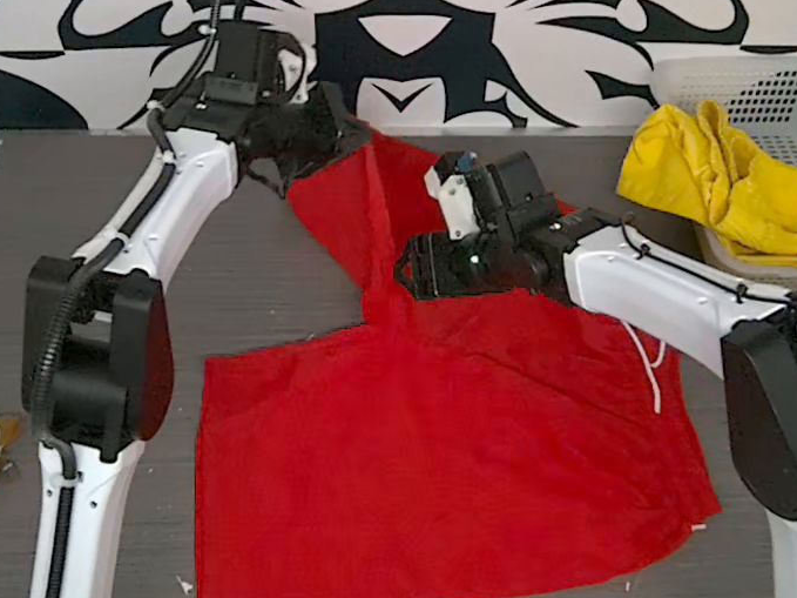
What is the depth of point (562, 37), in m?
1.178
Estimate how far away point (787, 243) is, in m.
0.961
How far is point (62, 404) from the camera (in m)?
0.624
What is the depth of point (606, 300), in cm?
69.6
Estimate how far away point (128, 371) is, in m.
0.604
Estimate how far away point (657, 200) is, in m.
1.076
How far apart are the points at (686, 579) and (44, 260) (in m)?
0.668
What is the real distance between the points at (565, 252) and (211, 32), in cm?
38.1
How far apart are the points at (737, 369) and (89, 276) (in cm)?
43.4
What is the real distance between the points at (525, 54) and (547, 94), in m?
0.075
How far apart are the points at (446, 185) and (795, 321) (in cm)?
39.8
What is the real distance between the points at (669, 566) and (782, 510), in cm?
33.3
